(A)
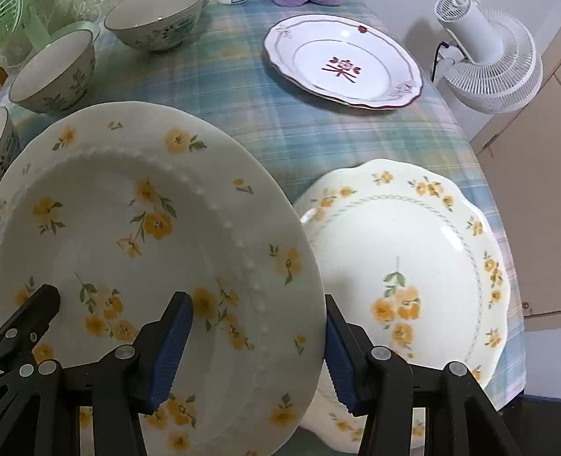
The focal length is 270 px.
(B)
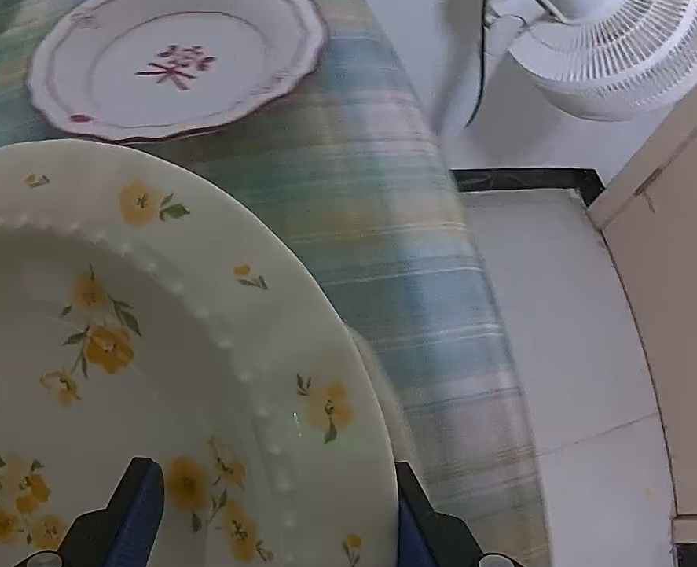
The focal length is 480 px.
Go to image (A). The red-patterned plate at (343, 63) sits 27.5 cm from the camera.
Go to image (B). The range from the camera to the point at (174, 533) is 10.8 cm.
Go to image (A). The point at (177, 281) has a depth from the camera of 12.0 cm.
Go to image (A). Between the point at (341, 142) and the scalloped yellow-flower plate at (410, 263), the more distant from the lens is the point at (341, 142).
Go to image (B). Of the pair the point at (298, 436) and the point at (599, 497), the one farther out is the point at (599, 497).
